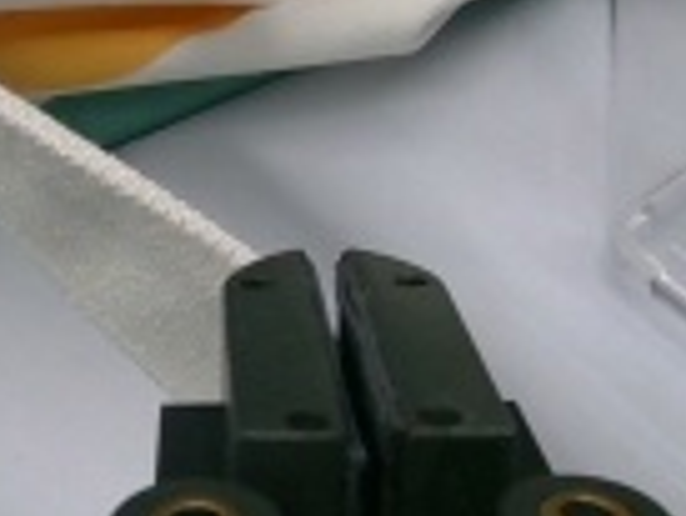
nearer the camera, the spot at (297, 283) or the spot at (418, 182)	the spot at (297, 283)
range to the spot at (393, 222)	223 millimetres
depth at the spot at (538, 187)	223 millimetres
